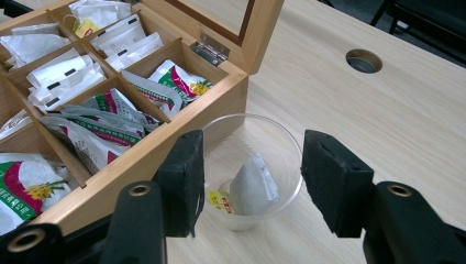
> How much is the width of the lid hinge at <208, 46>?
My estimate is 2.0 centimetres.
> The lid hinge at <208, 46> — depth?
Roughly 22.8 centimetres from the viewpoint.
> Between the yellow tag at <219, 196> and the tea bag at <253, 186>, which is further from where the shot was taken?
The yellow tag.
